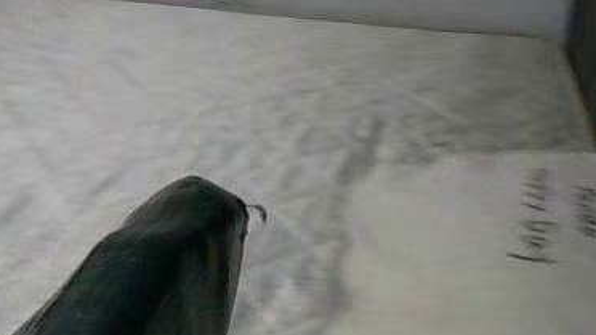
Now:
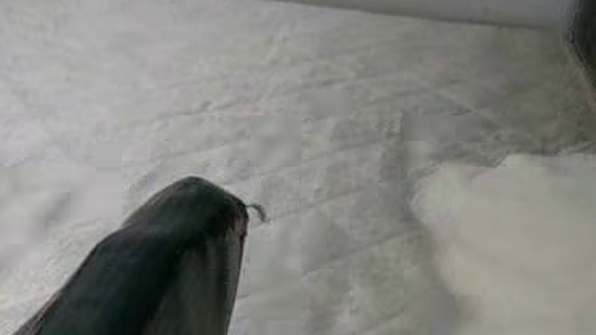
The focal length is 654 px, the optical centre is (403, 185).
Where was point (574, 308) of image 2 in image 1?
[441, 299]
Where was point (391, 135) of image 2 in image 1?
[358, 140]
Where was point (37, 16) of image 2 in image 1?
[40, 35]
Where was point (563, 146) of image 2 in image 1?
[532, 150]
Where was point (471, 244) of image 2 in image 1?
[377, 240]
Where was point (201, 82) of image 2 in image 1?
[180, 93]
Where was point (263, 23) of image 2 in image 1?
[254, 36]
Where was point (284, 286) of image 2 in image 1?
hidden
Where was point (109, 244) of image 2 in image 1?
on the gripper
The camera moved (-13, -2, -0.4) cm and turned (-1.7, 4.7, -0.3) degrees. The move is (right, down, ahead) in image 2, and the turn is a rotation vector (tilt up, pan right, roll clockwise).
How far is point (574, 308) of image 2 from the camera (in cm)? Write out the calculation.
Match in image 1: (441, 299)
Lens distortion: small
With the camera's turn undone = (441, 299) rotated by (1.7, -4.7, 0.3) degrees = (387, 279)
Shift in x = 387 − 574 = -187 px
Pixels from centre = 387 − 403 = -16 px
Depth = (focal length × move right − pixels from centre × move ahead) / shift = (654 × (-13) − (-16) × (-0.4)) / (-187) = (-8502 − 6.4) / (-187) = -8508.4 / (-187) = 45.5 cm
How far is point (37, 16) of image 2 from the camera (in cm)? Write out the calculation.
Match in image 1: (40, 35)
Lens distortion: small
With the camera's turn undone = (40, 35) rotated by (1.7, -4.7, 0.3) degrees = (-36, 4)
Shift in x = -36 − 37 = -73 px
Pixels from centre = -36 − 403 = -439 px
Depth = (focal length × move right − pixels from centre × move ahead) / shift = (654 × (-13) − (-439) × (-0.4)) / (-73) = (-8502 − 175.6) / (-73) = -8677.6 / (-73) = 118.9 cm
